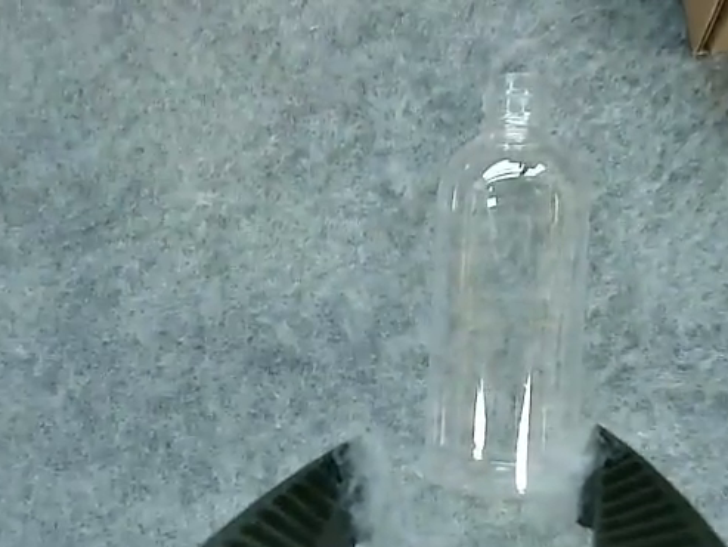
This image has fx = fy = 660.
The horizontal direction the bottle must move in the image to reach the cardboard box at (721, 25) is right.
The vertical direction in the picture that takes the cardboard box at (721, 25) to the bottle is down.
